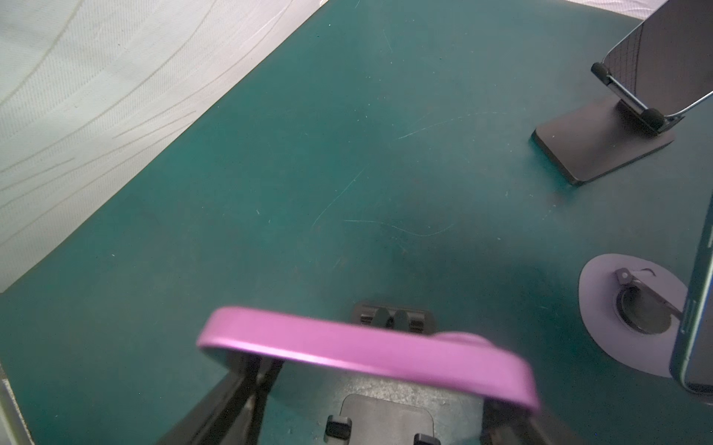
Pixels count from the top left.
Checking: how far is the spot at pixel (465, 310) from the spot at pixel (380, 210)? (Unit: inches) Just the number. 4
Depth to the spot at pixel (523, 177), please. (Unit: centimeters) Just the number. 25
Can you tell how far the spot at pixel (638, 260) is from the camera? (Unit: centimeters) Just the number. 21
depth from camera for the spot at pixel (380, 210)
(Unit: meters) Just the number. 0.26
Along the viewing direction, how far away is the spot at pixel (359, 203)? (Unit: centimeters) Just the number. 26
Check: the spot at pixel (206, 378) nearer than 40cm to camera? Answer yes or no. Yes
